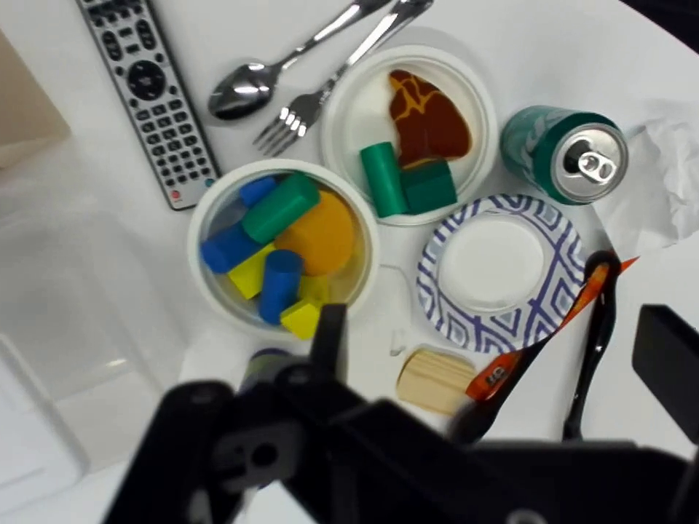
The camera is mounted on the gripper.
1. What is the depth value of the napkin at pixel 673,182?
[A] 0.260 metres
[B] 0.429 metres
[B] 0.429 metres
2. 0.2 metres — is the spot at 368,319 closer than that to the camera?
[A] No
[B] Yes
[A] No
3. Depth estimate for the spot at 588,46, please.
[A] 0.440 metres
[B] 0.700 metres
[A] 0.440 metres
4. The spot at 579,107 — depth?
[A] 0.456 metres
[B] 0.803 metres
[A] 0.456 metres
5. How much more distant from the viewpoint is the spot at 330,153 than the spot at 333,351?
[A] 0.174 metres
[B] 0.324 metres
[B] 0.324 metres
